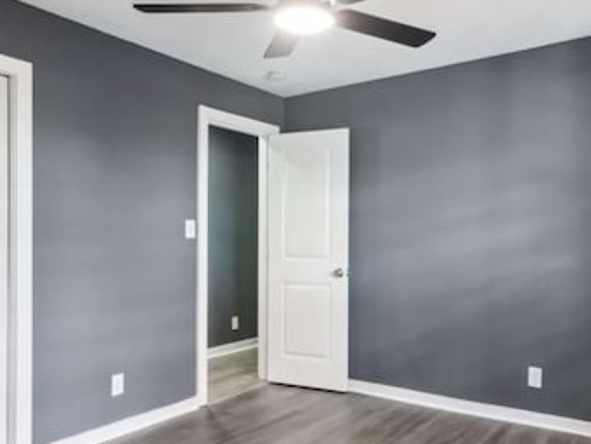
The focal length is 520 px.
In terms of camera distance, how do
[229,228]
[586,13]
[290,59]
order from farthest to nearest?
[229,228] > [290,59] > [586,13]

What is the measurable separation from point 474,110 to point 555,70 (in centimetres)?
56

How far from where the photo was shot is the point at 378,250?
13.1 feet

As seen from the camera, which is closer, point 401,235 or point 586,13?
point 586,13

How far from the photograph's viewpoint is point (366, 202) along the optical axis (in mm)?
4073

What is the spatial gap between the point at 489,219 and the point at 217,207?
3.04 metres

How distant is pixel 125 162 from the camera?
3.33 metres

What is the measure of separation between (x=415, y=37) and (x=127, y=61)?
1.93 metres

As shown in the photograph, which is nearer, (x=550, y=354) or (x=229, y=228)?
(x=550, y=354)

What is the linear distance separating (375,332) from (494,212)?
128 cm

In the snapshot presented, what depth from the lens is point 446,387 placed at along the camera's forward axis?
3.58 m

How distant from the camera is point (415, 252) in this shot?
380cm

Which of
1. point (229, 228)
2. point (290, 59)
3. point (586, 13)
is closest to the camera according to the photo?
point (586, 13)

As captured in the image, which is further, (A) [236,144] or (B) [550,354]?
(A) [236,144]

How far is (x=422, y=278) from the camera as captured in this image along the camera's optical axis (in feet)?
12.3

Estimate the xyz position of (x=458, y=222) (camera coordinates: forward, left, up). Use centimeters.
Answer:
(360, -115, -1)

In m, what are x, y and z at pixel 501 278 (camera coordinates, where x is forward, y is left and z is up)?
(3.38, -1.38, -0.38)

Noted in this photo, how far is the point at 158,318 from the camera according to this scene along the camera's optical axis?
3.47 metres

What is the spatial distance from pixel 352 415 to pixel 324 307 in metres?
0.91

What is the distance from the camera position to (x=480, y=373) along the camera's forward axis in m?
3.43

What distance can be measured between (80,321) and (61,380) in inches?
13.2

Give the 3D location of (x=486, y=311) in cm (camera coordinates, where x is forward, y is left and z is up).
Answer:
(344, -130, -61)

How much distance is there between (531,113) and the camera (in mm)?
3340
